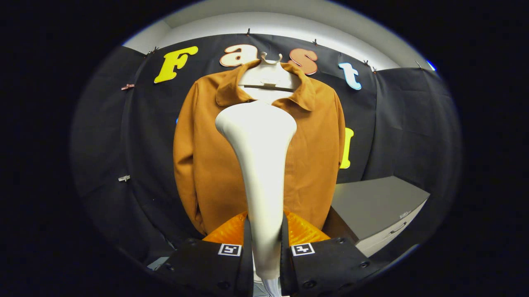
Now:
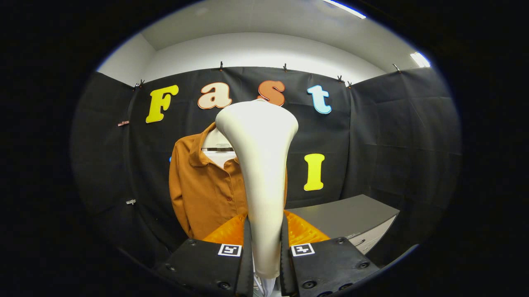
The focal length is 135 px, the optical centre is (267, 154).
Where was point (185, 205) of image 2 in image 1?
[196, 172]
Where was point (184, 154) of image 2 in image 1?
[208, 91]
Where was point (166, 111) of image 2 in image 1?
[180, 69]
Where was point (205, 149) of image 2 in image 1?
[241, 86]
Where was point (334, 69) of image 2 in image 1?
[359, 55]
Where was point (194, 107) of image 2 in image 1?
[214, 64]
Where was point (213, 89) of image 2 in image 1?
[239, 49]
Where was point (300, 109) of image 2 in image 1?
[332, 80]
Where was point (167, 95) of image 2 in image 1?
[184, 55]
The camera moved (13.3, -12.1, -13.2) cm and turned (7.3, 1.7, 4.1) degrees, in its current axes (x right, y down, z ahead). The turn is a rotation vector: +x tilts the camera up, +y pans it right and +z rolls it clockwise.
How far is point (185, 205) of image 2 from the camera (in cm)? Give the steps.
Same point in image 1: (196, 172)
Lens distortion: too large to triangulate
Depth: about 38.3 cm
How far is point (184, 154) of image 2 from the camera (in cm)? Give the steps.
Same point in image 1: (208, 91)
Lens distortion: too large to triangulate
Depth: about 40.5 cm
